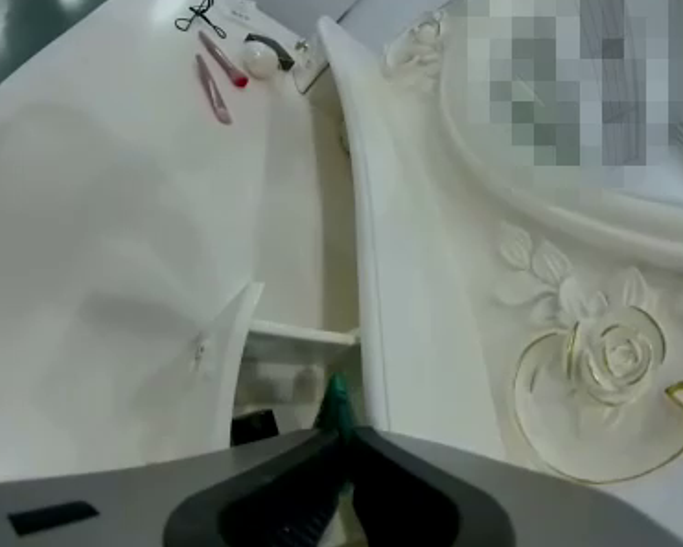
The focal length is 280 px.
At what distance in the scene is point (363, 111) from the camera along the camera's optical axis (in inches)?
10.80

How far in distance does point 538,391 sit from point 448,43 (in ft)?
1.486

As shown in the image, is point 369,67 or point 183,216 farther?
point 369,67

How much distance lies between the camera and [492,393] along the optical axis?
19.2 cm

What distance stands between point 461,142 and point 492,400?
253mm

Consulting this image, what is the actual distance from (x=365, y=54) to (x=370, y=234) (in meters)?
0.460

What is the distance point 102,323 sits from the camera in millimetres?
129

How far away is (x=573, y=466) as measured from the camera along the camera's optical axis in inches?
5.02

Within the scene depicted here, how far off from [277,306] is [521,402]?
20.3 centimetres

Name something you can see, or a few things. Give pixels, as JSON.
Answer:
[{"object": "slim green stick", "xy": [334, 402]}, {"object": "open drawer", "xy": [225, 350]}]

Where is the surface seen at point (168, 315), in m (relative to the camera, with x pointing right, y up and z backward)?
(-0.107, -0.025, -0.157)

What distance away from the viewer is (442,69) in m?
0.318

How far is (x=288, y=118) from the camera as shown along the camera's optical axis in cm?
34.1

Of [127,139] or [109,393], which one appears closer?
[109,393]

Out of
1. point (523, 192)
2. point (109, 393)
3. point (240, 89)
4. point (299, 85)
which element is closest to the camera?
point (109, 393)

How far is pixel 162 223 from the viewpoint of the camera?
0.584 feet

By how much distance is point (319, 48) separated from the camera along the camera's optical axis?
1.201 ft

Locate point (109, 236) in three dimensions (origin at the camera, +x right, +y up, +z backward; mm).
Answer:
(-147, 25, -149)
